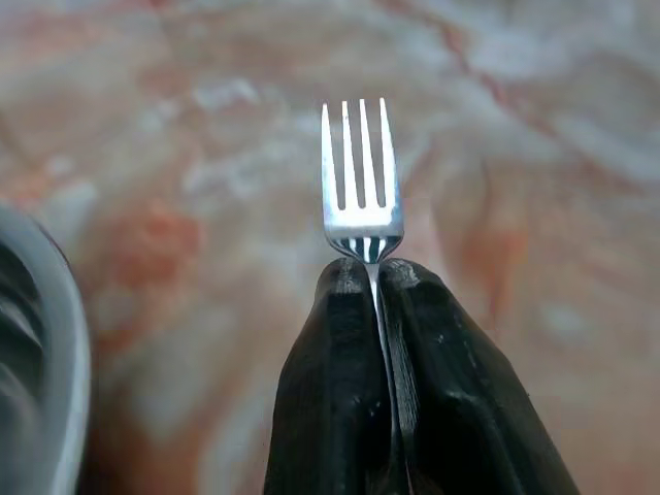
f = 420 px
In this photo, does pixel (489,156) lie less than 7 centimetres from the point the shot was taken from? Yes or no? No
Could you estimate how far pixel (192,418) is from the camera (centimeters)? 11.6 centimetres
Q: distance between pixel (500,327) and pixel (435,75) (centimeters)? 14.5 centimetres
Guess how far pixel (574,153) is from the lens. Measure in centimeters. 16.8 centimetres
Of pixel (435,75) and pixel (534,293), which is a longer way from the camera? Pixel (435,75)
